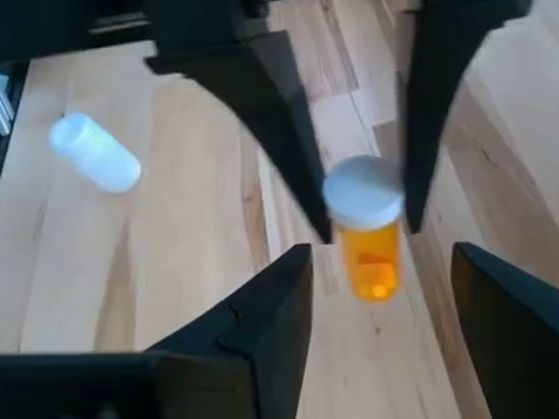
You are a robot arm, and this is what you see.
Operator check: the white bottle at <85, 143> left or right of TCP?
Left
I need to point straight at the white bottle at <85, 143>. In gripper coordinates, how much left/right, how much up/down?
Left 18.7 cm, then down 2.3 cm
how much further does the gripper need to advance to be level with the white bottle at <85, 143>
Around 19.0 cm
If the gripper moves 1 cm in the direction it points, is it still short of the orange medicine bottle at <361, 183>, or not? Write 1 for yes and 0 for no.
1
